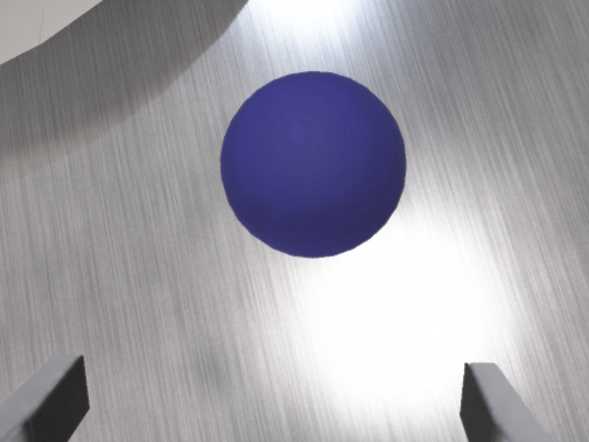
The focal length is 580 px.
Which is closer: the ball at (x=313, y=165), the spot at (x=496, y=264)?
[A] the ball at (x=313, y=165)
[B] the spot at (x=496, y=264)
[A] the ball at (x=313, y=165)

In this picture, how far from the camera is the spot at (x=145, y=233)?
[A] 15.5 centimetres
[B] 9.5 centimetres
[A] 15.5 centimetres

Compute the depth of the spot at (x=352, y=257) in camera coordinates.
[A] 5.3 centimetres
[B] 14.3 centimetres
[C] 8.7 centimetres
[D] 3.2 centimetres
[B] 14.3 centimetres

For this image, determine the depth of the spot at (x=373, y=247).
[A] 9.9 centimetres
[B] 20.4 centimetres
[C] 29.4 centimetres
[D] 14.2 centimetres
[D] 14.2 centimetres

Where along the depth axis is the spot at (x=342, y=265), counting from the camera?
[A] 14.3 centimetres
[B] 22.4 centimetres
[A] 14.3 centimetres

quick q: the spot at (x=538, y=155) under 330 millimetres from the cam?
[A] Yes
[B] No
[A] Yes

